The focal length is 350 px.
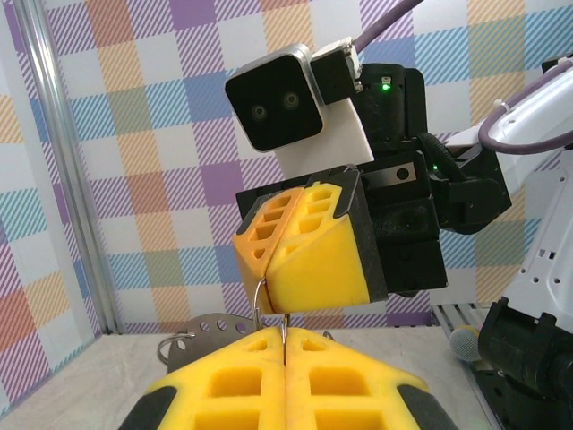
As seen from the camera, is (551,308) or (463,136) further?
(551,308)

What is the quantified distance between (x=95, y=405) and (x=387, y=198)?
1.958 feet

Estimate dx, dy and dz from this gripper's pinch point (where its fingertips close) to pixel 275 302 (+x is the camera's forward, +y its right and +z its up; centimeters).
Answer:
(1.9, -0.3, 0.8)

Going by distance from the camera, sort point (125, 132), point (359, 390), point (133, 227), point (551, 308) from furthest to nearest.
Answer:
point (133, 227), point (125, 132), point (551, 308), point (359, 390)

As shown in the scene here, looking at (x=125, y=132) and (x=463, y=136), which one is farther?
(x=125, y=132)

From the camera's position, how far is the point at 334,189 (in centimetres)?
14.8

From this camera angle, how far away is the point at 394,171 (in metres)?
0.174

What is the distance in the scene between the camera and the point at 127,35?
2.304 feet

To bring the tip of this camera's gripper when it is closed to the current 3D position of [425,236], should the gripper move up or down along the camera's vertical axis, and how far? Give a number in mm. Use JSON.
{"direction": "up", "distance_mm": 25}

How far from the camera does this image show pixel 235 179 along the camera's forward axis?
73.4 cm

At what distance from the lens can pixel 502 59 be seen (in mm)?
601

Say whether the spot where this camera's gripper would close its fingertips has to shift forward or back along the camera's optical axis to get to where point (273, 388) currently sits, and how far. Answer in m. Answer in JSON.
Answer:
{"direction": "back", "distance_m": 0.030}

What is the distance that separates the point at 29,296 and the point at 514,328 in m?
0.786

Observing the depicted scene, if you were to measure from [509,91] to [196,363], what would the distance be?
28.54 inches

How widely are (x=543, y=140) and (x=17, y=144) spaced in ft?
2.710

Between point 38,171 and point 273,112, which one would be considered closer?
point 273,112

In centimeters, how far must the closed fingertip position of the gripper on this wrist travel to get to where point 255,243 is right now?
4.9

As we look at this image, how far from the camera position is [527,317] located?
0.362 m

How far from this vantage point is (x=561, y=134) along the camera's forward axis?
0.992 feet

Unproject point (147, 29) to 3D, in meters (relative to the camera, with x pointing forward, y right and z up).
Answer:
(0.693, -0.267, 0.372)

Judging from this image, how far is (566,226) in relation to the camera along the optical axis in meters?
0.356

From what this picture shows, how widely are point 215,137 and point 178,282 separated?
1.124 ft

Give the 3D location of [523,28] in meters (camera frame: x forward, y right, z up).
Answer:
(0.585, 0.407, 0.316)

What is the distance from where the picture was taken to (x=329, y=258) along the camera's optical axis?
0.391 feet

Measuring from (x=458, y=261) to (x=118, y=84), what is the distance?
780mm

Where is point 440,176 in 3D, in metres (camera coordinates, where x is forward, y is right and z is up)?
(0.264, 0.120, 0.030)

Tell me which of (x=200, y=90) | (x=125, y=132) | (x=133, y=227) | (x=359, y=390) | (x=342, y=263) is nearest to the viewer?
(x=359, y=390)
